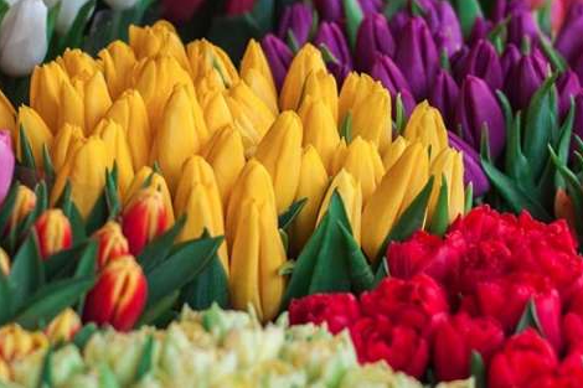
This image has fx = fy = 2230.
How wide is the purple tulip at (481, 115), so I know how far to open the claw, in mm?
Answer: about 25 millimetres
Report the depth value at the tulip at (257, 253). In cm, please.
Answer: about 107.7 centimetres
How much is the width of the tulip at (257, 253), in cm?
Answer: about 2.6 centimetres
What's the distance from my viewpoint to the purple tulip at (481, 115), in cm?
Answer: about 126.7 centimetres
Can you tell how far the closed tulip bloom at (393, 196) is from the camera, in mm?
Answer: about 1117 millimetres
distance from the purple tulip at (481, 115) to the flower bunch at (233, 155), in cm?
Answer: about 20.5 centimetres
